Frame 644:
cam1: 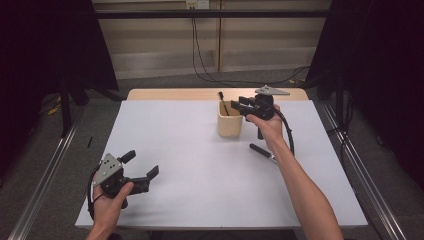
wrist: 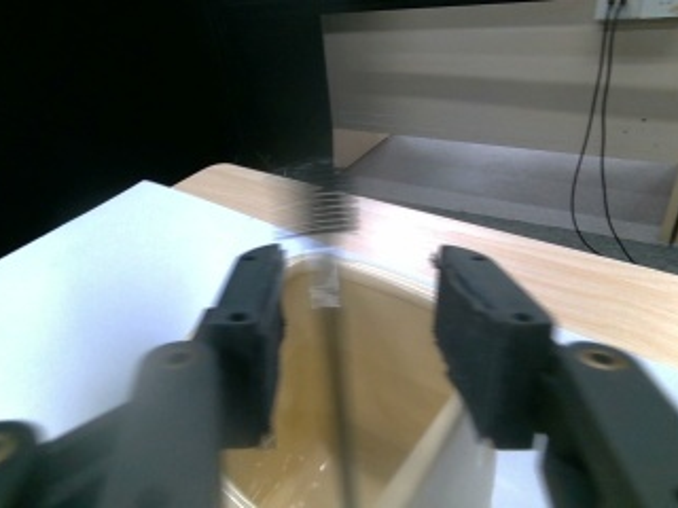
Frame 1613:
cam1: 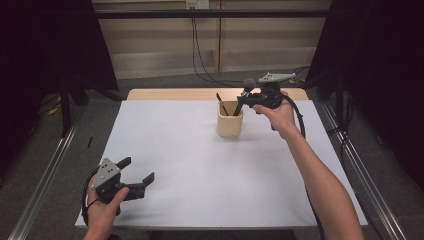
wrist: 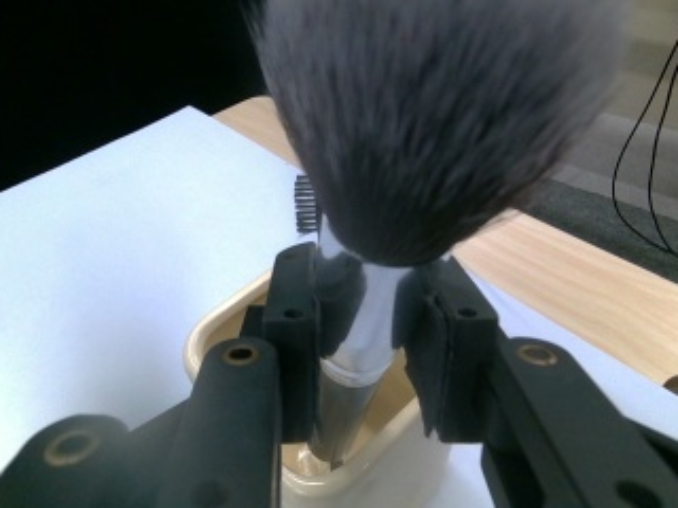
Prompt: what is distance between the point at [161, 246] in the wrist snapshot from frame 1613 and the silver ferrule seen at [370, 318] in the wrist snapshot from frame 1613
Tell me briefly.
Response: Around 12.5 inches, point to point.

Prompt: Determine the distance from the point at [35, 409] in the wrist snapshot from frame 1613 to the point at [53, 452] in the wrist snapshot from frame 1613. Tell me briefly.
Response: Close to 10.6 inches.

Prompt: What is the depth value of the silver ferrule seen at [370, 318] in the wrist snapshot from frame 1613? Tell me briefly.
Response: Approximately 3.4 inches.

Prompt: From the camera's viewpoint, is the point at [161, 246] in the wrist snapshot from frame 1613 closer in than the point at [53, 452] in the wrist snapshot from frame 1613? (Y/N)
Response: N.

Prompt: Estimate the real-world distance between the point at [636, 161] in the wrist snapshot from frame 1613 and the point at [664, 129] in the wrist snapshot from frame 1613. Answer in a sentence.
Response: It's about 4.4 inches.

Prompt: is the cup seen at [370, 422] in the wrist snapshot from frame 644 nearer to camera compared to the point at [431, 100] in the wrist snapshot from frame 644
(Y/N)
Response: Y.

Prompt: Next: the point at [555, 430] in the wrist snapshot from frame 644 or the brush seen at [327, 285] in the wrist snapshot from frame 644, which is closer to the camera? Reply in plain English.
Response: Going with the point at [555, 430] in the wrist snapshot from frame 644.

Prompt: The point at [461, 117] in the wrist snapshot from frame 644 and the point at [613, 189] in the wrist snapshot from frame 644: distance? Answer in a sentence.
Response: They're about 19.2 inches apart.

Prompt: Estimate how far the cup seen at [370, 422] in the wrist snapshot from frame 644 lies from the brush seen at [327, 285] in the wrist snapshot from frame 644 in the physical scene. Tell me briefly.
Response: Close to 2.9 inches.

